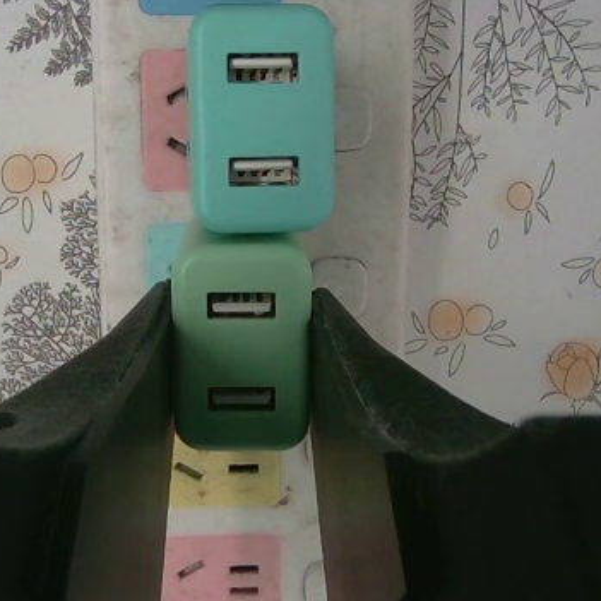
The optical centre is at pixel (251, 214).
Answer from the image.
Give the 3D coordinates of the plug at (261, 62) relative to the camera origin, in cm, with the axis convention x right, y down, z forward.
(0.2, -2.6, 11.6)
